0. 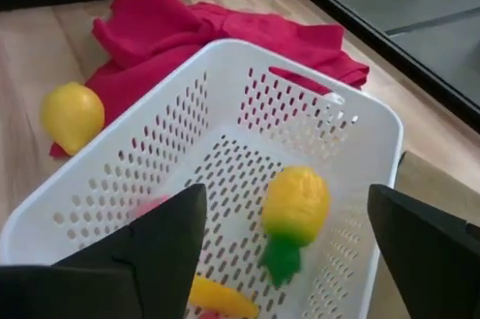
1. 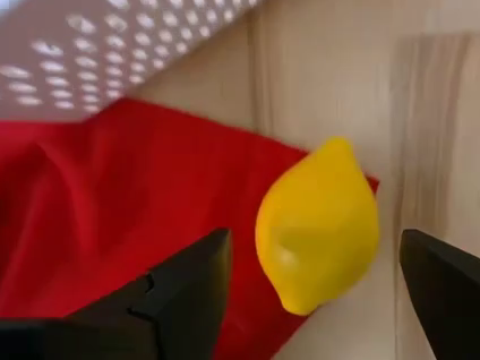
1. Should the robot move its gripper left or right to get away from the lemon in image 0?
right
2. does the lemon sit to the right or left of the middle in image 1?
right
